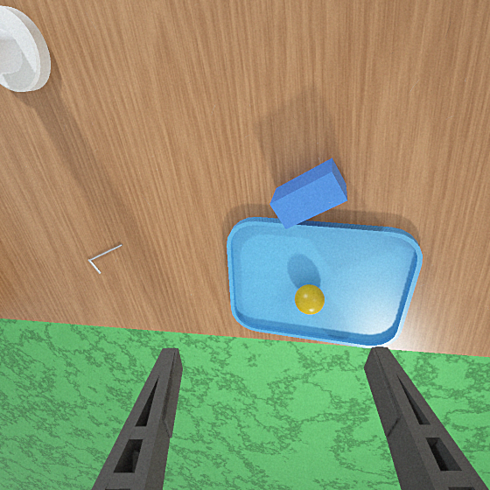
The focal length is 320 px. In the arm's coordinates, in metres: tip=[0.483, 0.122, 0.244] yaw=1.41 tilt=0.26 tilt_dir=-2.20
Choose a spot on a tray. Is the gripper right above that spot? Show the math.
Tray: at (330, 262)
Spot straight below the gripper: (315, 143)
Gap right in the image ≈ 0.036 m
Gap up in the image ≈ -0.160 m
Image right, in the arm's axes = (cos(yaw), sin(yaw)) = (cos(1.41), sin(1.41)) = (0.160, 0.987)
Image up, in the arm's axes = (-sin(yaw), cos(yaw)) = (-0.987, 0.160)
Move = gap right × image right + gap up × image up = 0.036 × (0.160, 0.987) + (-0.160) × (-0.987, 0.160) = (0.164, 0.010) m
New position = tip + move = (0.483, 0.122) + (0.164, 0.010) = (0.647, 0.132) m
Length of the move = √(0.164² + 0.010²) = 0.164 m
Lined up (within 0.02 m)? 0.164 ≥ 0.02, so no
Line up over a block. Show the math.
Block: at (309, 194)
Spot straight below the gripper: (315, 143)
Gap right in the image ≈ 0.000 m
Gap up in the image ≈ -0.044 m
Image right, in the arm's axes = (cos(yaw), sin(yaw)) = (cos(1.41), sin(1.41)) = (0.160, 0.987)
Image up, in the arm's axes = (-sin(yaw), cos(yaw)) = (-0.987, 0.160)
Move = gap right × image right + gap up × image up = 0.000 × (0.160, 0.987) + (-0.044) × (-0.987, 0.160) = (0.043, -0.007) m
New position = tip + move = (0.483, 0.122) + (0.043, -0.007) = (0.526, 0.115) m
Length of the move = √(0.043² + (-0.007)²) = 0.044 m
Lined up to begin with (within 0.02 m)? 0.044 ≥ 0.02, so no
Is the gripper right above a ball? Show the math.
Ball: at (309, 299)
Spot straight below the gripper: (315, 143)
Gap right in the image ≈ 0.013 m
Gap up in the image ≈ -0.200 m
Image right, in the arm's axes = (cos(yaw), sin(yaw)) = (cos(1.41), sin(1.41)) = (0.160, 0.987)
Image up, in the arm's axes = (-sin(yaw), cos(yaw)) = (-0.987, 0.160)
Move = gap right × image right + gap up × image up = 0.013 × (0.160, 0.987) + (-0.200) × (-0.987, 0.160) = (0.199, -0.019) m
New position = tip + move = (0.483, 0.122) + (0.199, -0.019) = (0.682, 0.103) m
Length of the move = √(0.199² + (-0.019)²) = 0.200 m
Lined up (within 0.02 m)? 0.200 ≥ 0.02, so no
